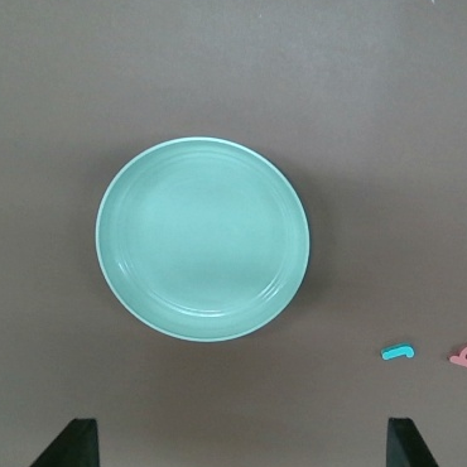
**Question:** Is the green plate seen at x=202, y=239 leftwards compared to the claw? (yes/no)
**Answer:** yes

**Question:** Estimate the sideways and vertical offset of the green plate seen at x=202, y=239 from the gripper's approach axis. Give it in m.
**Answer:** left 0.060 metres, then up 0.040 metres

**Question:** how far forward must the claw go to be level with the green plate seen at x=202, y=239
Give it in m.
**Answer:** 0.314 metres

